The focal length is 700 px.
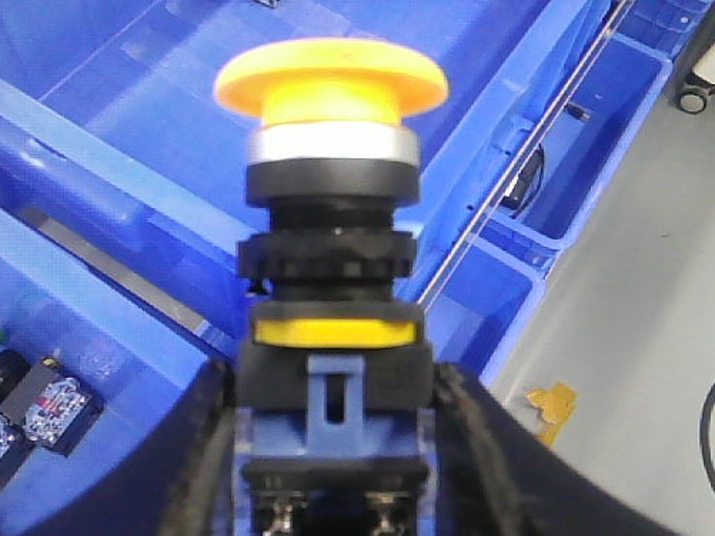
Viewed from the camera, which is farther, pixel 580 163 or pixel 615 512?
pixel 580 163

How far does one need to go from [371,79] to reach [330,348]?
4.2 cm

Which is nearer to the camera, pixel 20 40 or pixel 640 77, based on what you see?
pixel 20 40

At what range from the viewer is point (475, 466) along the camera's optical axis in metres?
0.091

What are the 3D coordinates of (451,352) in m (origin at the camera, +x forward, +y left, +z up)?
(1.029, -0.137, -0.123)

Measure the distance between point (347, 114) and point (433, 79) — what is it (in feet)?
0.051

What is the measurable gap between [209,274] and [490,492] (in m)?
0.254

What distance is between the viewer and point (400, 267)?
0.367 ft

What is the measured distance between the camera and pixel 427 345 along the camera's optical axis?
11.5cm

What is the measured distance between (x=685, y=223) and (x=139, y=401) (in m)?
1.334

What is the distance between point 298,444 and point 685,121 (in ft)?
5.450

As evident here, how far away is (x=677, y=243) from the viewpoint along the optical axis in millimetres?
1400

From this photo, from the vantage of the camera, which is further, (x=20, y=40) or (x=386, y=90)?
(x=20, y=40)

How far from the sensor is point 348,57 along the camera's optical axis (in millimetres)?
103

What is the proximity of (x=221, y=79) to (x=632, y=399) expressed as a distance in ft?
4.133

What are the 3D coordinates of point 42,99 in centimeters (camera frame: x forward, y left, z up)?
(49.8, 22.8, 12.2)

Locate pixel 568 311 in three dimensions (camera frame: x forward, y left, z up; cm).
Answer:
(133.0, -39.3, -8.1)

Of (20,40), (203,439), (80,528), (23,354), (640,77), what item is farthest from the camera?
(640,77)

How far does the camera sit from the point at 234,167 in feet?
1.621

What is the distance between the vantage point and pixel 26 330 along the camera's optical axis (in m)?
0.369

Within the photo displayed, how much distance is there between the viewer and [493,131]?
0.320m

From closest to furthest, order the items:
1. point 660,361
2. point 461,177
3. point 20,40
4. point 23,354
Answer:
point 461,177
point 23,354
point 20,40
point 660,361

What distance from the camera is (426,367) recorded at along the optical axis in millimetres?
113
